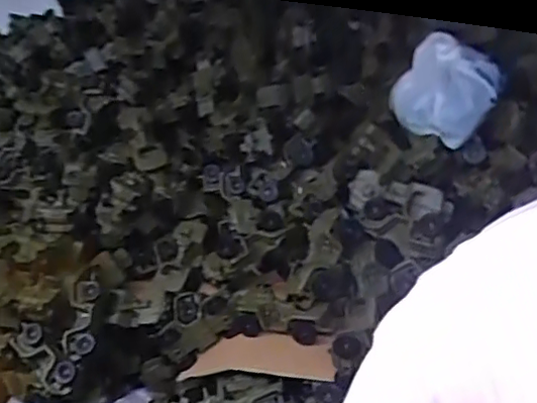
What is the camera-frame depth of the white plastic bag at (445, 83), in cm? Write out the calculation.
Opposite edges: (470, 47), (418, 135)
True size across the line of sight ≈ 18.9 cm
Size in the image = √((470 − 418)² + (135 − 47)²) = 102 px
Focal length ≈ 610 px
Distance from the camera = focal length × true size / size in the image = 610 × 18.9 / 102 = 113.0 cm
